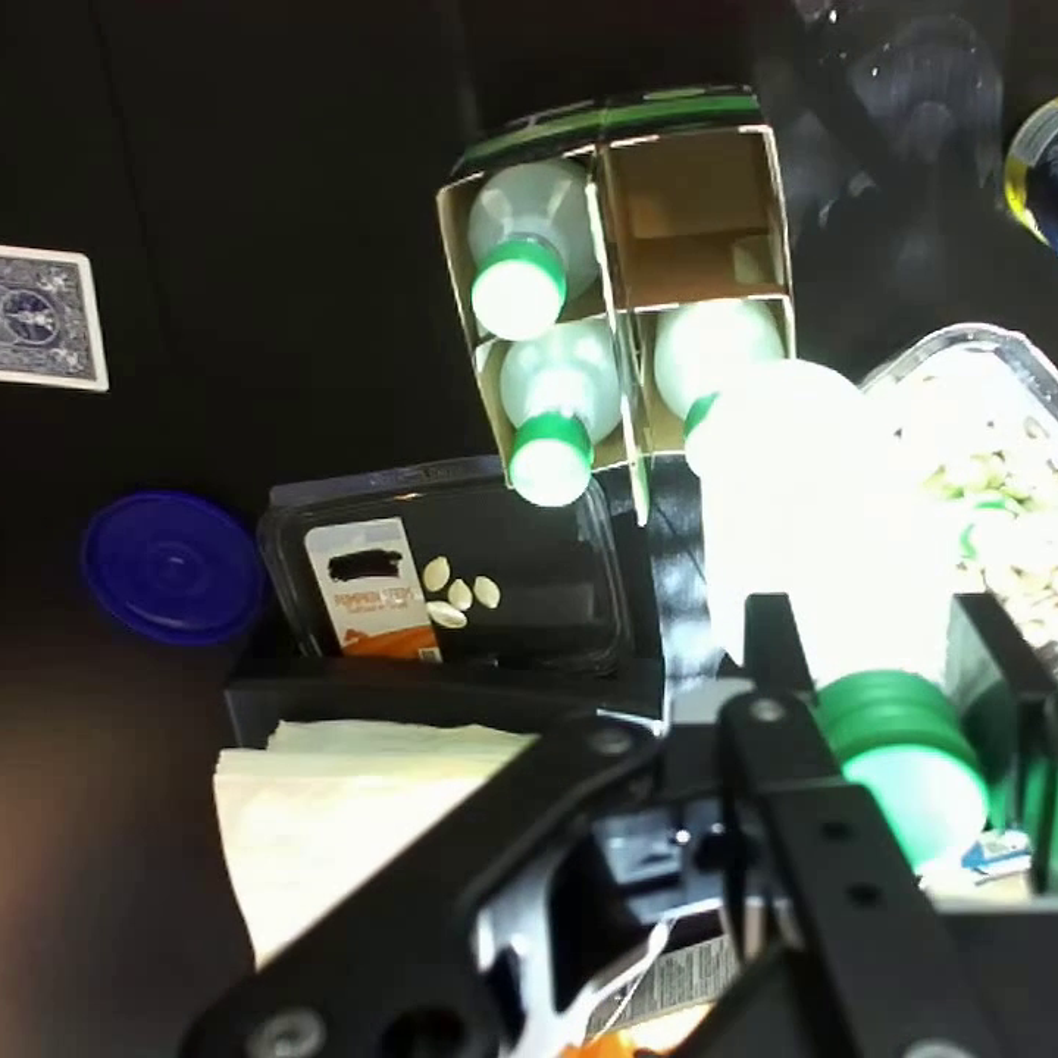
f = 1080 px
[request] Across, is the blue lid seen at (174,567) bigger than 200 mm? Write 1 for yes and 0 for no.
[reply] 0
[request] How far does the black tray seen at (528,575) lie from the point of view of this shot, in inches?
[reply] about 21.4 in
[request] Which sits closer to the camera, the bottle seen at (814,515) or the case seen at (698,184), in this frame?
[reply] the bottle
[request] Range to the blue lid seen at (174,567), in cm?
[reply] about 54.6 cm
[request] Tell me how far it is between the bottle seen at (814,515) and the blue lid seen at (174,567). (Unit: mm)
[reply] about 451 mm
